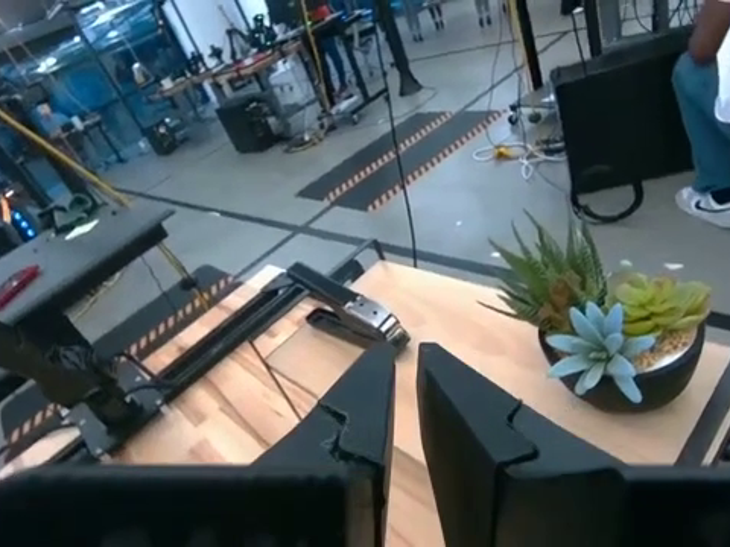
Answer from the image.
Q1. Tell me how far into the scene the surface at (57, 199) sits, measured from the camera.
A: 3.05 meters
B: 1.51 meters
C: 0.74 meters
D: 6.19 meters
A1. B: 1.51 meters

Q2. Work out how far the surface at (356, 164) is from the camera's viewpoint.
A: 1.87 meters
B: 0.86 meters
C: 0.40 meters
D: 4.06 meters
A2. D: 4.06 meters

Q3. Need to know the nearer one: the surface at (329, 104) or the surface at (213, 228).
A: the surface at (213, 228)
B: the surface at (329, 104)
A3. A: the surface at (213, 228)

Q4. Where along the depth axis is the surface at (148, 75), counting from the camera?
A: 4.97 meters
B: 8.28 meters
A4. A: 4.97 meters

